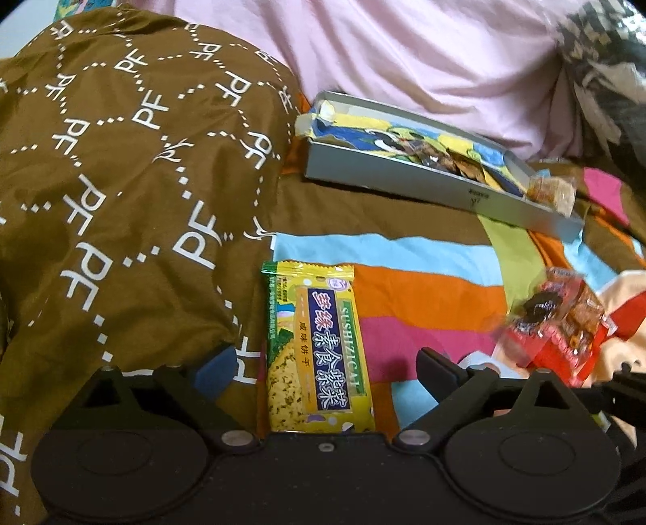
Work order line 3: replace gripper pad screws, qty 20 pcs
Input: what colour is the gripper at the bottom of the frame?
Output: Black
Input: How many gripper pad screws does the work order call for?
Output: It calls for 20 pcs.
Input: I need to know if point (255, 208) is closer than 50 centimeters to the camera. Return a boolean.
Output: true
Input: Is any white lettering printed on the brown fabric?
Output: Yes, the brown fabric has white letters printed on it.
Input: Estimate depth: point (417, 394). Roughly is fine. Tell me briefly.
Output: The camera sees point (417, 394) at a depth of 16 centimeters.
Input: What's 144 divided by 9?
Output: 144 divided by 9 is 16.
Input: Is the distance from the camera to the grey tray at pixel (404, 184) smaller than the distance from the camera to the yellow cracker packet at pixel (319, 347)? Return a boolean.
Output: false
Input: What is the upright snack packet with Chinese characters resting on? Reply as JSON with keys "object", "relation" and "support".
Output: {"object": "snack packet", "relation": "on", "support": "patterned bedding"}
